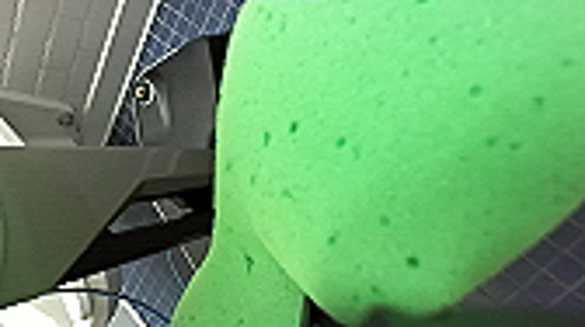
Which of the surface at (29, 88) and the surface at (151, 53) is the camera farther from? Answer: surface at (151, 53)
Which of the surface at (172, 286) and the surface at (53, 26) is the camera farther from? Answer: surface at (172, 286)
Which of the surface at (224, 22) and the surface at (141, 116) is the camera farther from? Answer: surface at (224, 22)
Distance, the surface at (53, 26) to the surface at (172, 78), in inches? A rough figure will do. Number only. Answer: 19
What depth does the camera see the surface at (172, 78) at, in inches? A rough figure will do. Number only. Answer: 24
